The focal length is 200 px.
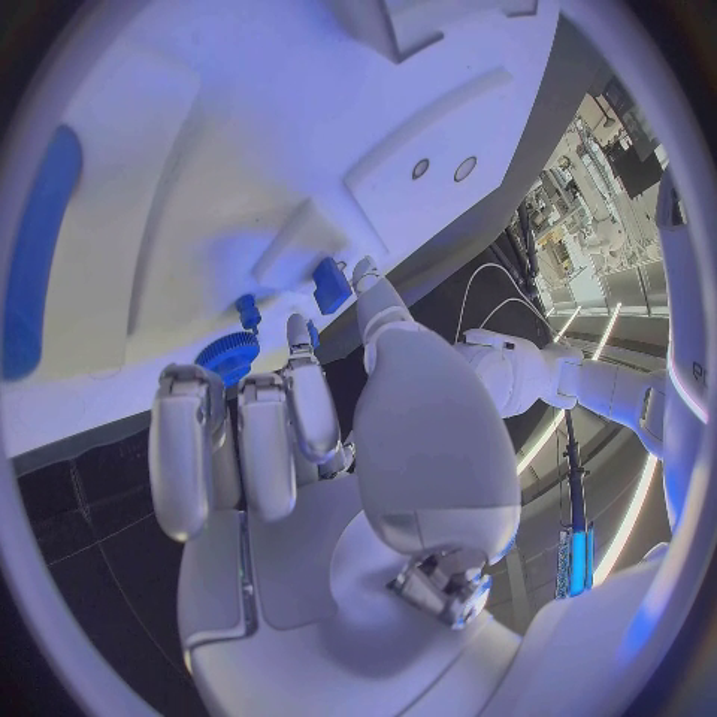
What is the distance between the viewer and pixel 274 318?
0.17 meters

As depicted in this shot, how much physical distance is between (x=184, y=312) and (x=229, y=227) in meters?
0.05

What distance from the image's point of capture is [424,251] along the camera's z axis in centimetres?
24.7

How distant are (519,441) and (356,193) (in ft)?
5.07

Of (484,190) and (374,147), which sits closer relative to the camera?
(374,147)

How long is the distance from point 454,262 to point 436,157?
0.39 metres

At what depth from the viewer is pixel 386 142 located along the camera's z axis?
77 millimetres

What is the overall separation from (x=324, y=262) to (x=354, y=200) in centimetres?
3.9

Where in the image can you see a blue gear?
[227, 359]

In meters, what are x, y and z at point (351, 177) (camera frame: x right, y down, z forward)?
(0.000, -0.074, 0.087)

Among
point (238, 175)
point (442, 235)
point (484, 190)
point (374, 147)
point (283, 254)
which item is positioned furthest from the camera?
point (442, 235)

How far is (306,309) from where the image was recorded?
7.92 inches

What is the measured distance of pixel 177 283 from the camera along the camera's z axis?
0.240ft

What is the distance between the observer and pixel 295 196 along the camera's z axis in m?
0.08

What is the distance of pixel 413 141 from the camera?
0.08m

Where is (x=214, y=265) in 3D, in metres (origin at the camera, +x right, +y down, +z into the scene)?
(-0.069, -0.037, 0.084)

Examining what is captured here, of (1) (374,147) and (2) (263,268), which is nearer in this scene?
(1) (374,147)

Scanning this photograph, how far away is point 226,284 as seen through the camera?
0.10 metres
